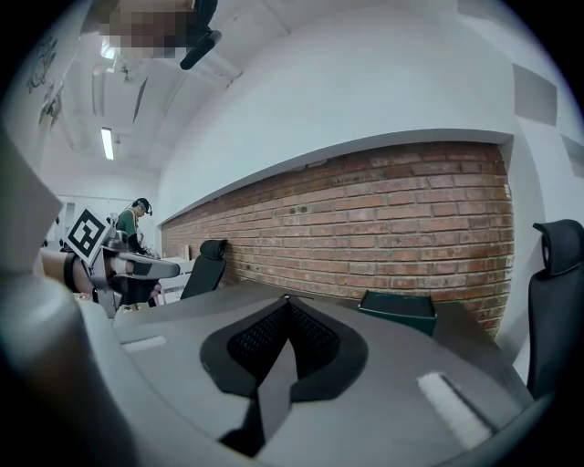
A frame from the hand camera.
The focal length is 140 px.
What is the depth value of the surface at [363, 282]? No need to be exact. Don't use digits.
Fifty-five centimetres
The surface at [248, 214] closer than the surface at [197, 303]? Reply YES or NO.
NO
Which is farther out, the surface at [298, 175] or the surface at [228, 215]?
The surface at [228, 215]
